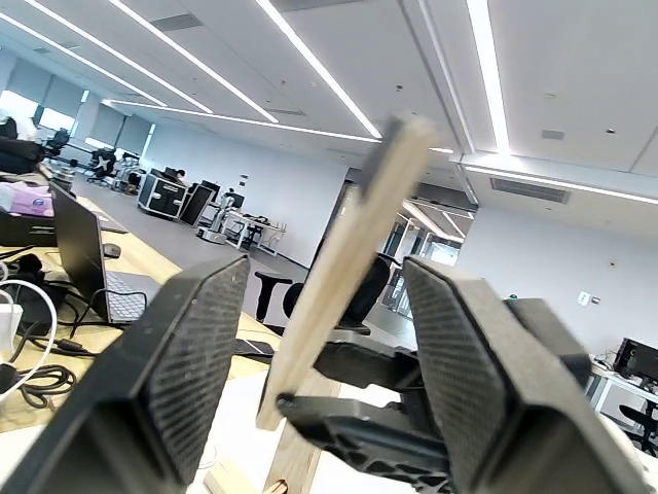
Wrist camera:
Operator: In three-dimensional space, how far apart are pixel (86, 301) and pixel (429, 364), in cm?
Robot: 86
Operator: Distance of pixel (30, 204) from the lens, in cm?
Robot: 88
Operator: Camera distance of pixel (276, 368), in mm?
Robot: 128
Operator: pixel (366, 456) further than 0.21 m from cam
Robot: No.
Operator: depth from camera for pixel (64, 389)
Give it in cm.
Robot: 43
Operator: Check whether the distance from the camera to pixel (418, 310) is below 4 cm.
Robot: No.
